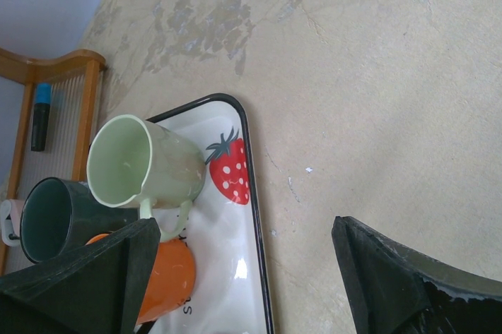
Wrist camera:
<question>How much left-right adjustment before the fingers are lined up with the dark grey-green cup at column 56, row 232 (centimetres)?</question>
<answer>left by 23.4 centimetres</answer>
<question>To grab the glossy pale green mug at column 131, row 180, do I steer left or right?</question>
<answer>left</answer>
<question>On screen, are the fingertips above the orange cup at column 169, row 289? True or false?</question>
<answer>true</answer>
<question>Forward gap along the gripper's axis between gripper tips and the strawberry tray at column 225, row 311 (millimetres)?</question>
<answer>20 millimetres</answer>
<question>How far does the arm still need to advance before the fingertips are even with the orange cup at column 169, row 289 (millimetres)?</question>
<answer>31 millimetres</answer>
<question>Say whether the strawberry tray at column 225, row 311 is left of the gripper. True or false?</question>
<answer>true</answer>
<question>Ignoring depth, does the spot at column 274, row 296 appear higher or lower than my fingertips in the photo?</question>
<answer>lower</answer>
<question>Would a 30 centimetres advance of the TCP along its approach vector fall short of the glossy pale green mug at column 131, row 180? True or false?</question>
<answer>false</answer>
